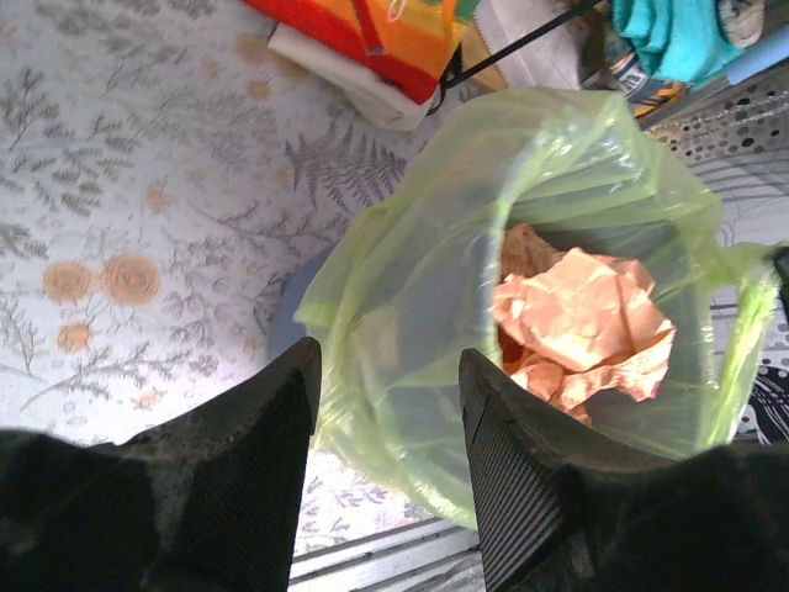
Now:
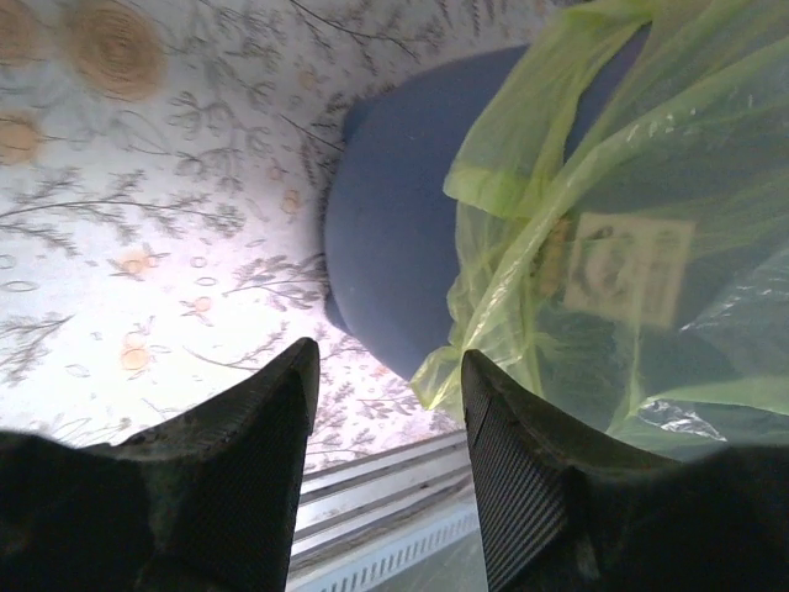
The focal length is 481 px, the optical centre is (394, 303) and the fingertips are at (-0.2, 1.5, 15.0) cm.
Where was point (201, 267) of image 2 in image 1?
[190, 397]
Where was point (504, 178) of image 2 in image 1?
[327, 306]
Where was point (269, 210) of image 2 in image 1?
[235, 354]
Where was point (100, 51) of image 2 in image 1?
[123, 281]
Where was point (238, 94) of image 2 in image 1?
[206, 287]
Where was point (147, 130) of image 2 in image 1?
[151, 318]
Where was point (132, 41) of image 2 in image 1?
[141, 272]
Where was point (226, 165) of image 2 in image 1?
[202, 330]
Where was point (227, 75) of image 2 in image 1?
[198, 278]
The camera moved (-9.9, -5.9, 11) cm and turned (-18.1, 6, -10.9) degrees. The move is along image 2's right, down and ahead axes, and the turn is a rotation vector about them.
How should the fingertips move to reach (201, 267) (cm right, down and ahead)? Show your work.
Same point in image 1: (190, 397)
Lens distortion: small
Corrected for the turn = (190, 397) rotated by (18.1, -6, 10.9) degrees = (127, 198)
Shift in x = 127 - 201 = -74 px
Pixels from centre = 127 - 394 = -267 px
Depth = (focal length · move right - pixels from centre · move ahead) / shift = (481 · (-9.9) - (-267) · 11) / (-74) = (-4761.9 - (-2937)) / (-74) = -1824.9 / (-74) = 24.7 cm
Right of the camera = (x - centre x) · depth / focal length = (201 - 394) · 24.7 / 481 = -9.9 cm
Down from the camera = (y - centre y) · depth / focal length = (267 - 303) · 24.7 / 481 = -1.8 cm
From the fingertips = (right, down, depth) - fingertips = (-9.9, -1.8, 24.7) - (-0.2, 1.5, 15.0) = (-9.7, -3.3, 9.7) cm
If I closed now, would that point be between the fingertips? no
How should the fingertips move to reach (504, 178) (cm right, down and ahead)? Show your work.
Same point in image 1: (327, 306)
Lens distortion: small
Corrected for the turn = (327, 306) rotated by (18.1, -6, 10.9) degrees = (285, 129)
Shift in x = 285 - 504 = -219 px
Pixels from centre = 285 - 394 = -109 px
Depth = (focal length · move right - pixels from centre · move ahead) / shift = (481 · (-9.9) - (-109) · 11) / (-219) = (-4761.9 - (-1199)) / (-219) = -3562.9 / (-219) = 16.3 cm
Right of the camera = (x - centre x) · depth / focal length = (504 - 394) · 16.3 / 481 = 3.7 cm
Down from the camera = (y - centre y) · depth / focal length = (178 - 303) · 16.3 / 481 = -4.2 cm
From the fingertips = (right, down, depth) - fingertips = (3.7, -4.2, 16.3) - (-0.2, 1.5, 15.0) = (3.9, -5.7, 1.3) cm
If I closed now, would that point be between the fingertips? no
